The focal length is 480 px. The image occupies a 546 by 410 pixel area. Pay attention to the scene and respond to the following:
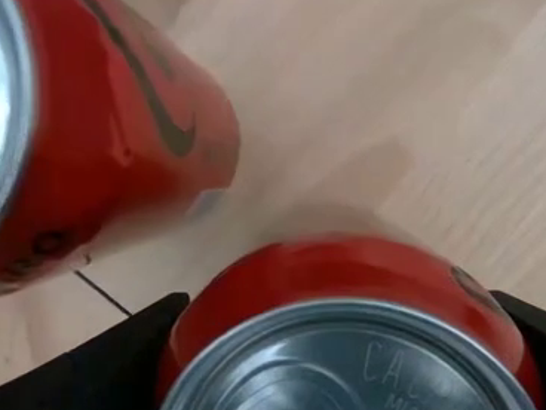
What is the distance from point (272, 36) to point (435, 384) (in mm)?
146

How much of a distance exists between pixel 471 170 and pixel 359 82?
52mm

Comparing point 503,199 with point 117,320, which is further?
point 117,320

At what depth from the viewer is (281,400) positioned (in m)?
0.068

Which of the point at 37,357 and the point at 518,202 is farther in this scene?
the point at 37,357

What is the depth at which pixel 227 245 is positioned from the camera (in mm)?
187

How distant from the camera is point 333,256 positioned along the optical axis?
0.081m

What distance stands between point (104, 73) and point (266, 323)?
0.044m

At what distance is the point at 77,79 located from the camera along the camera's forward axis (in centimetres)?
6.7

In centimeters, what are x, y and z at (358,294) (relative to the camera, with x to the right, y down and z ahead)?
(1.2, 1.3, 6.9)

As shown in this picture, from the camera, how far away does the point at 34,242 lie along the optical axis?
2.75 inches

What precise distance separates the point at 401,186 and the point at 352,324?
0.119m

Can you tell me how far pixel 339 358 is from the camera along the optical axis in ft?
0.220

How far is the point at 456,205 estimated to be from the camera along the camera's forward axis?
0.176 m

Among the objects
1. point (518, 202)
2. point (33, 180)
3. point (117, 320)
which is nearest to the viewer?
point (33, 180)

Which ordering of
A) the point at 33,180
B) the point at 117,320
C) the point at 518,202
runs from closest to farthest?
1. the point at 33,180
2. the point at 518,202
3. the point at 117,320

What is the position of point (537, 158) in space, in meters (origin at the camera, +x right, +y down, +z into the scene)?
(0.096, -0.017, 0.172)

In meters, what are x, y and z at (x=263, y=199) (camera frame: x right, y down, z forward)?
(-0.003, -0.002, 0.185)

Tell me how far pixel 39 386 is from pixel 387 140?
0.472 ft

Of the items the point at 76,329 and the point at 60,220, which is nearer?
the point at 60,220

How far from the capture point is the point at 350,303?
0.068m

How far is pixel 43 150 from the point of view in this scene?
2.46 inches

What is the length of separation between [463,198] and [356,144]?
44 mm
